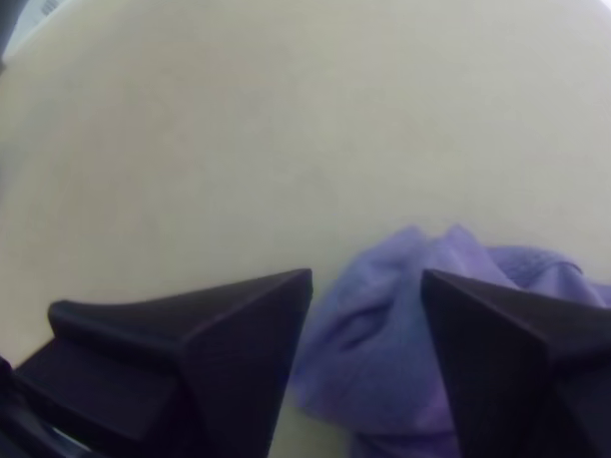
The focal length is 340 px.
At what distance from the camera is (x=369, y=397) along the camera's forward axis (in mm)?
126

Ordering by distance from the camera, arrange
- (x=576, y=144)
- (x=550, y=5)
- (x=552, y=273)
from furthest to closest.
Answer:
(x=550, y=5) → (x=576, y=144) → (x=552, y=273)

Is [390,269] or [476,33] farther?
[476,33]

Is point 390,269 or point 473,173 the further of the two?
point 473,173

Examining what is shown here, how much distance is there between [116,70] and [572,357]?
333 mm

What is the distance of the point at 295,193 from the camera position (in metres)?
0.181

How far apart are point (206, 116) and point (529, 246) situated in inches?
8.09

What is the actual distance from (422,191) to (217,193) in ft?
0.369

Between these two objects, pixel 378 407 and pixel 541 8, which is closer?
pixel 378 407

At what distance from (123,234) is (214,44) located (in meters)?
0.150

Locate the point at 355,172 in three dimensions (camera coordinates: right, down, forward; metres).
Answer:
(0.026, -0.030, 0.177)

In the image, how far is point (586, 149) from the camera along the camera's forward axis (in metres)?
0.150

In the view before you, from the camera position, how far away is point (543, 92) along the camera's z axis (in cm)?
16.4

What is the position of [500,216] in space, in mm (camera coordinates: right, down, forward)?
(99, -5, 155)

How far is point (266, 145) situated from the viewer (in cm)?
19.2

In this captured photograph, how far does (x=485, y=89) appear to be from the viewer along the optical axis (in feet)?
0.568

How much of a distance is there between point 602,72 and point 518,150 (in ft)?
0.376

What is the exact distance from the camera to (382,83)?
0.614 ft

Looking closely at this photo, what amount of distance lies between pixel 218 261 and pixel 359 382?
0.095 meters

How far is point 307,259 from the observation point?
0.171 meters

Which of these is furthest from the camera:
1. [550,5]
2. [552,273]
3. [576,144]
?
[550,5]

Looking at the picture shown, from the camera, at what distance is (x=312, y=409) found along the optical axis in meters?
0.137

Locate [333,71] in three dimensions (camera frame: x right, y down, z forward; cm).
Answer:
(1.5, -9.7, 19.6)
